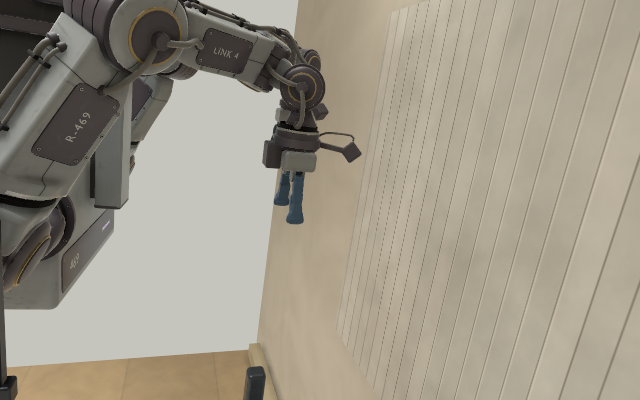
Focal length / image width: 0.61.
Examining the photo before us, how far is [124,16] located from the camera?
0.332m

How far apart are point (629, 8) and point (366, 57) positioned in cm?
91.4

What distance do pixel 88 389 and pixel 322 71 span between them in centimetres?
206.6

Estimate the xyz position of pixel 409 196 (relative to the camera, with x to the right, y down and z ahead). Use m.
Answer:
(0.234, -0.009, 1.040)

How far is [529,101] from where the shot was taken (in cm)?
70.2

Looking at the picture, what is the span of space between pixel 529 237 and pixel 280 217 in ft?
5.843

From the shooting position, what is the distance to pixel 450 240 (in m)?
0.878

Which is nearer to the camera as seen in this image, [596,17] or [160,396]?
[596,17]

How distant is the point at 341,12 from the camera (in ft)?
5.385

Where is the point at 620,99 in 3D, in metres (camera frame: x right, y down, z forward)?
(0.421, -0.141, 0.558)

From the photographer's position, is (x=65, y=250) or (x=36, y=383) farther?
(x=36, y=383)

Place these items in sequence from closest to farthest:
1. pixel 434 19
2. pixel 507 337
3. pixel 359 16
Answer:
1. pixel 507 337
2. pixel 434 19
3. pixel 359 16

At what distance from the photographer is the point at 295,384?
192.2cm

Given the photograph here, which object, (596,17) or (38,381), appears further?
(38,381)

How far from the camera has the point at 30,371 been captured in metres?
2.208

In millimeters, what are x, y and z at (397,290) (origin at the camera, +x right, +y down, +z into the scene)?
(208, 243, 1068)

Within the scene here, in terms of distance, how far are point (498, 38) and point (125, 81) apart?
2.304ft

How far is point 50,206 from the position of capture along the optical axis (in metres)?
0.395

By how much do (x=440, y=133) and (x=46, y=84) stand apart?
2.583 ft

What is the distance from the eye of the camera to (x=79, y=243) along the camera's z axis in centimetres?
56.5

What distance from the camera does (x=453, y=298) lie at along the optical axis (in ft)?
2.816

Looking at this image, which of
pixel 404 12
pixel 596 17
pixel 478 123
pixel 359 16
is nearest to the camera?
pixel 596 17

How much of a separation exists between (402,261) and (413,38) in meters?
0.596
